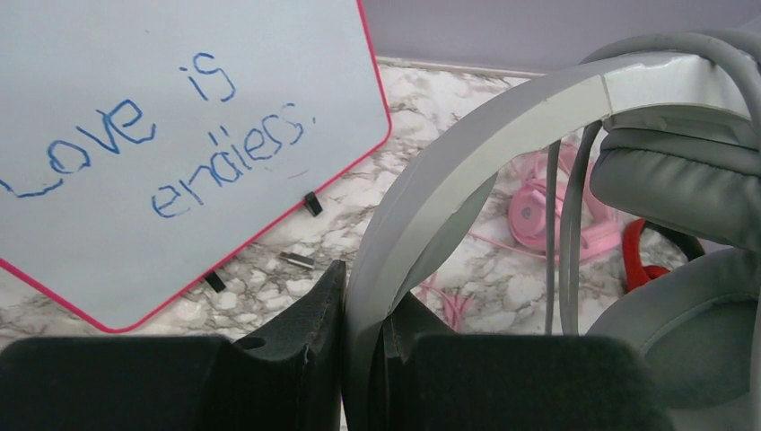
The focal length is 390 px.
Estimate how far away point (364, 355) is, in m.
0.095
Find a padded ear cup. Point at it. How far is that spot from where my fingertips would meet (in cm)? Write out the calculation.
Where the fingertips would meet: pixel (365, 269), depth ≈ 14.9 cm
Padded ear cup: pixel (680, 180), depth ≈ 10.4 cm
Forward = object depth − fingertip depth = 10.4 − 14.9 = -4.5 cm
Right of the fingertips ≈ 8.8 cm
Down from the fingertips ≈ -3.0 cm
Total distance = √(forward² + right² + down²) = √((-4.5)² + 8.8² + (-3.0)²) = 10.3 cm
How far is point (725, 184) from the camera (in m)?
0.098
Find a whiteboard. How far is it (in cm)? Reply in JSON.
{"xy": [194, 108], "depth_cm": 36.7}
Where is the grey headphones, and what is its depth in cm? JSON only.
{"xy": [667, 85], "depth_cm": 8.5}
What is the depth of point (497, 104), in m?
0.090
